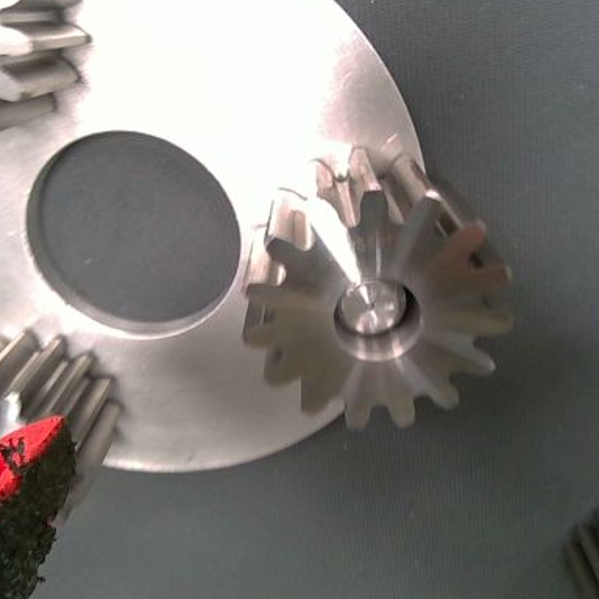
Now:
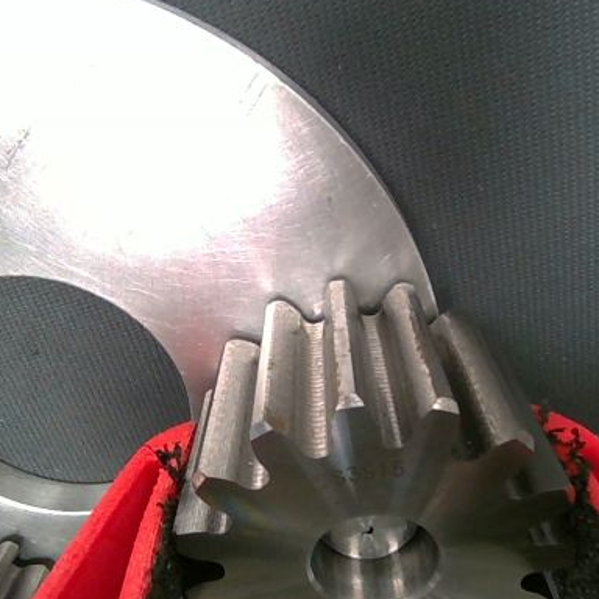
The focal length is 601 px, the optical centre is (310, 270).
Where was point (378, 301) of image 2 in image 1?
[387, 168]
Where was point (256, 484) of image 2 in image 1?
[299, 250]
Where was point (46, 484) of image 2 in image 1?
[114, 318]
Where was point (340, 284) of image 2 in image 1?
[361, 151]
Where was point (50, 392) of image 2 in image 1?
[131, 237]
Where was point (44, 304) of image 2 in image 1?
[139, 164]
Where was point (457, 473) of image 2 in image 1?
[432, 252]
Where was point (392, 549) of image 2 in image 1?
[386, 325]
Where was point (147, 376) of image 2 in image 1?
[207, 229]
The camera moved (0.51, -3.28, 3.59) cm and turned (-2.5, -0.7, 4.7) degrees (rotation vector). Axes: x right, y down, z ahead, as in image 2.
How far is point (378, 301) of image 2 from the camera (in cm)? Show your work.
In image 1: (387, 168)
Lens distortion: small
Corrected for the turn = (387, 168) rotated by (2.5, 0.7, -4.7) degrees = (385, 134)
Shift in y = 134 − 301 = -167 px
Pixels from centre = 134 − 270 = -136 px
Depth = (focal length × move down − pixels from centre × move ahead) / shift = (601 × (-3.28) − (-136) × 3.59) / (-167) = (-1971.28 − (-488.24)) / (-167) = -1483.04 / (-167) = 8.9 cm
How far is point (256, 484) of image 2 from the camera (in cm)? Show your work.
In image 1: (299, 250)
Lens distortion: small
Corrected for the turn = (299, 250) rotated by (2.5, 0.7, -4.7) degrees = (304, 224)
Shift in y = 224 − 484 = -260 px
Pixels from centre = 224 − 270 = -46 px
Depth = (focal length × move down − pixels from centre × move ahead) / shift = (601 × (-3.28) − (-46) × 3.59) / (-260) = (-1971.28 − (-165.14)) / (-260) = -1806.14 / (-260) = 6.9 cm
